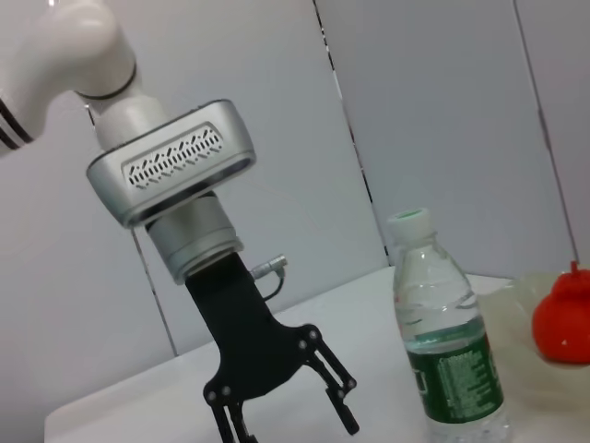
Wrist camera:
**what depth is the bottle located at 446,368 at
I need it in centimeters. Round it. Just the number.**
40

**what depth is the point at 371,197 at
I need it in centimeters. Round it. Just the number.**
99

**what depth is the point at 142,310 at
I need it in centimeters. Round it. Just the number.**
86

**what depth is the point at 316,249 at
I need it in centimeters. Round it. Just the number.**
96

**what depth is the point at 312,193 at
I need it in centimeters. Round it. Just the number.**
96

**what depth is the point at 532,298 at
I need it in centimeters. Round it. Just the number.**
55

